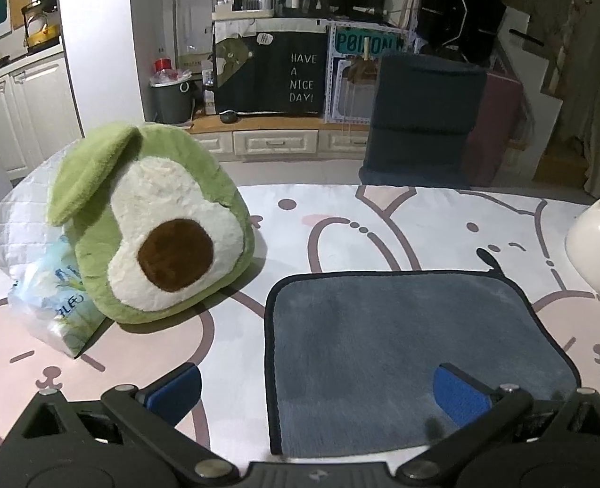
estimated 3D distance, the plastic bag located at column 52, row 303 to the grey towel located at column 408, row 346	32.8 centimetres
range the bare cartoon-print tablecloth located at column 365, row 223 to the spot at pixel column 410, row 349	19.3 centimetres
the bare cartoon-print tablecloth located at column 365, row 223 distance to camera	44.7 centimetres
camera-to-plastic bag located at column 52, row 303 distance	25.7 centimetres
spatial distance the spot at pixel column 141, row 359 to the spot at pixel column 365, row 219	31.6 centimetres
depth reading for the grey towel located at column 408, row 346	30.0 centimetres
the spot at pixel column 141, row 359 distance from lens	29.2 centimetres
